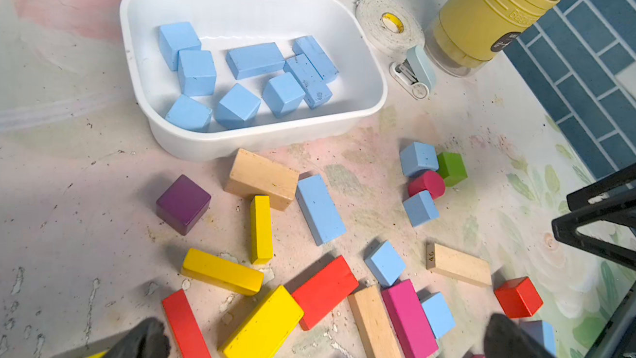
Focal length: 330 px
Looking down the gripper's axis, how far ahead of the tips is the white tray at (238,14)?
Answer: 31.2 cm
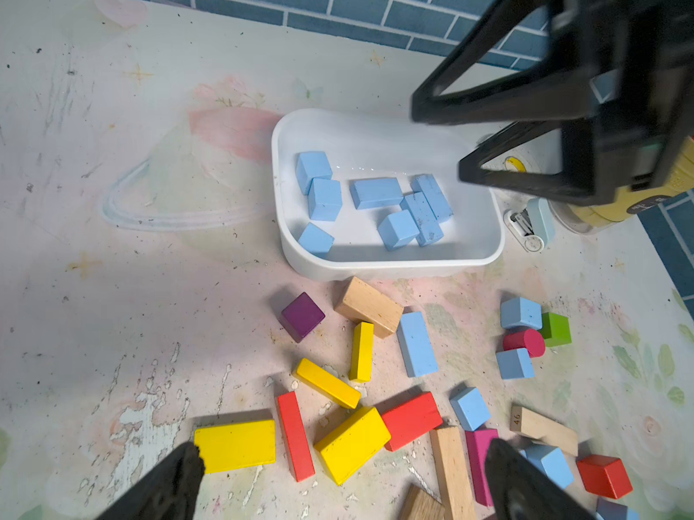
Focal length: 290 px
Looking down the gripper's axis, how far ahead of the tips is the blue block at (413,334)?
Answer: 18.2 cm
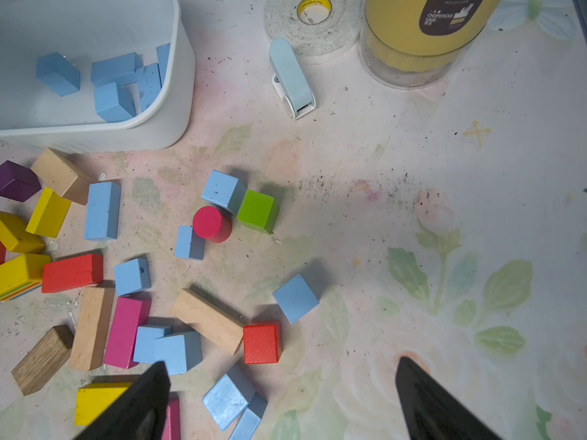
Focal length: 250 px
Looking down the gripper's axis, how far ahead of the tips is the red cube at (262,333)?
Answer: 9.1 cm
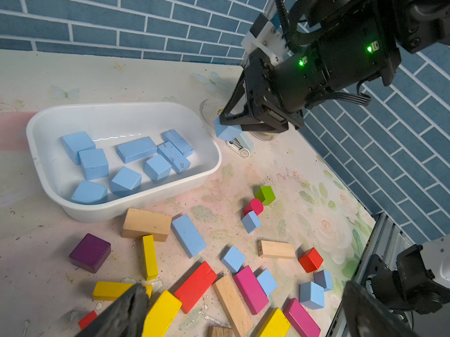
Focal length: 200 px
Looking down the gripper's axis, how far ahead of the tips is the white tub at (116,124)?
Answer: 27.2 cm
